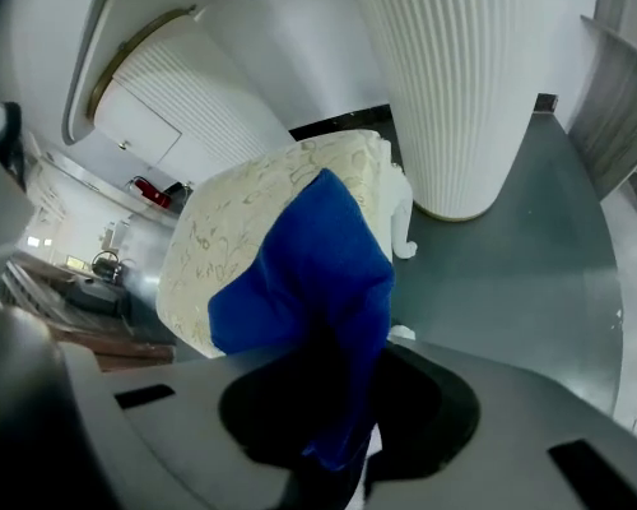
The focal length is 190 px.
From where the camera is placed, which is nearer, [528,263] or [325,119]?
[528,263]

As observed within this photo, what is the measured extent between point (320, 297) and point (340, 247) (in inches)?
1.21

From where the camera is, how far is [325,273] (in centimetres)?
10.8

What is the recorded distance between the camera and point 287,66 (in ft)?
1.788

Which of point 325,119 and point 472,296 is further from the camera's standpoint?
point 325,119

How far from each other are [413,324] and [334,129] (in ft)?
2.898

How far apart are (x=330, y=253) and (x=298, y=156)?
0.424 feet

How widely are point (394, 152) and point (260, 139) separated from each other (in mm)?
487

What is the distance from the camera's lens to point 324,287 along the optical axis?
10.8 cm

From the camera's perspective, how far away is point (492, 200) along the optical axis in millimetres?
379

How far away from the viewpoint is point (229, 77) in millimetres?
398

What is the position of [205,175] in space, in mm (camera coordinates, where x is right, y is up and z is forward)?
(-347, 230, 525)

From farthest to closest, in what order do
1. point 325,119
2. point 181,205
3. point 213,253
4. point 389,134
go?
point 181,205 → point 325,119 → point 389,134 → point 213,253

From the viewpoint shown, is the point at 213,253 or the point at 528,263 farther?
the point at 528,263

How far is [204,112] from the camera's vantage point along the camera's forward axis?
15.37 inches

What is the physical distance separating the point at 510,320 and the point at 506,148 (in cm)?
41.0

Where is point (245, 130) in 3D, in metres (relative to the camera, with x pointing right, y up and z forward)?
(-0.225, 0.353, 0.489)

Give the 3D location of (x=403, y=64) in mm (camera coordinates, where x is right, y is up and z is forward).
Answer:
(112, 278, 185)

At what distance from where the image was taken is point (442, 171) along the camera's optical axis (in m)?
0.322

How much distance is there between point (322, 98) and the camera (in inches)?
26.03

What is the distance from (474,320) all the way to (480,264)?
150 mm

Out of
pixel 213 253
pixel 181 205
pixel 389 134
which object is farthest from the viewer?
pixel 181 205

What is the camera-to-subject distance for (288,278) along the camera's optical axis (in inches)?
4.66
